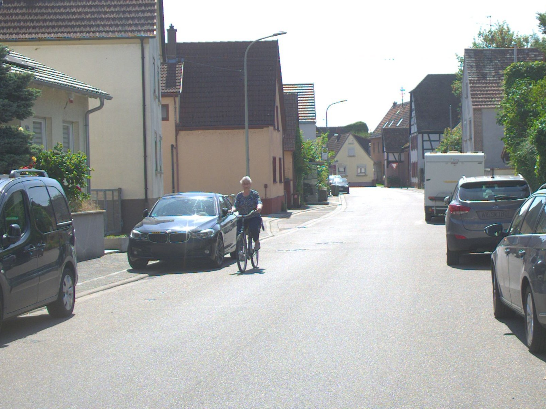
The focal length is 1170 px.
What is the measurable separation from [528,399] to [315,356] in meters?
2.57

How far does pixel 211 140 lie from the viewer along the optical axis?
58.7m

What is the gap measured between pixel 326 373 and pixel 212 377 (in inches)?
36.4

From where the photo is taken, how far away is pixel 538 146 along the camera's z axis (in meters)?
30.5

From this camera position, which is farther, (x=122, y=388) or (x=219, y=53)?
(x=219, y=53)

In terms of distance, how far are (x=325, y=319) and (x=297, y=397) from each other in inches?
202

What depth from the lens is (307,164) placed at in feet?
232

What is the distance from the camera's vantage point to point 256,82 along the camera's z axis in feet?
197

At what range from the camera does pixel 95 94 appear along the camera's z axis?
3254 cm

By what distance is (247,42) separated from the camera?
61.7m

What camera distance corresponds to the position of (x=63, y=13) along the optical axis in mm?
39829

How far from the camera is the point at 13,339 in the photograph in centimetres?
1278

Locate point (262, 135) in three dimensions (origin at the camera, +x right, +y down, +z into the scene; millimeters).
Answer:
(-524, -3420, 58640)

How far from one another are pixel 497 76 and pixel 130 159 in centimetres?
4103

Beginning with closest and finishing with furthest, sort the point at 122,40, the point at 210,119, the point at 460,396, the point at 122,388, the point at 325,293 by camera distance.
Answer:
the point at 460,396
the point at 122,388
the point at 325,293
the point at 122,40
the point at 210,119

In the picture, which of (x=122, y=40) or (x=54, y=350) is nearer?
(x=54, y=350)

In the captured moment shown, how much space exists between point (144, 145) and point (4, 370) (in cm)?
2931

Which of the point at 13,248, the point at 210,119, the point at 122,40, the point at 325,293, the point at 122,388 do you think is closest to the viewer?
the point at 122,388

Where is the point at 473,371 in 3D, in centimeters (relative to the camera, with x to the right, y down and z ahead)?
(165, 137, 962)

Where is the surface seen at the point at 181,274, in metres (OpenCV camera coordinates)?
(-1.73, 1.31, 22.16)

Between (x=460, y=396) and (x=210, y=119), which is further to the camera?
(x=210, y=119)

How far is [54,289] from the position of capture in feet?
44.6

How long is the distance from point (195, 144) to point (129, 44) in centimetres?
1966
